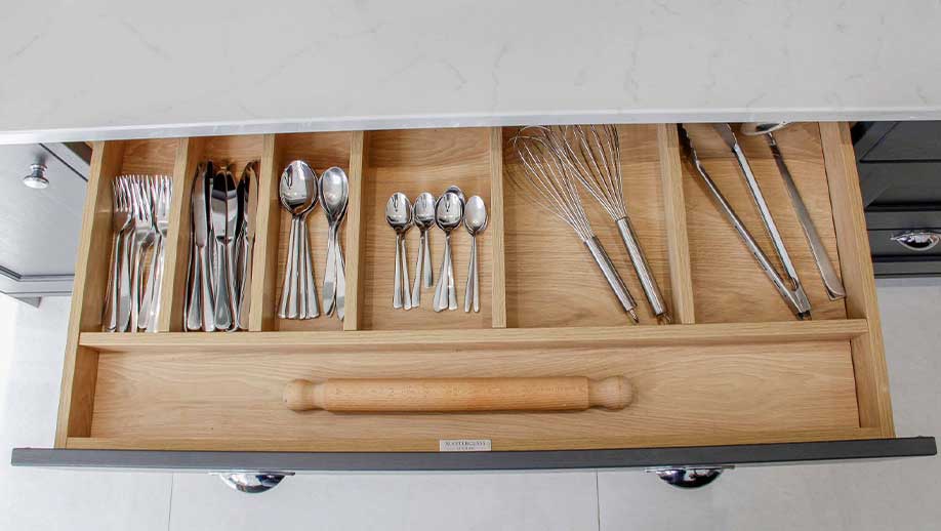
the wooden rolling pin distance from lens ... 107 cm
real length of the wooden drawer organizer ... 93 cm
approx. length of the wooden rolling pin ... 38 cm
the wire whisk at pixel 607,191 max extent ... 27 cm
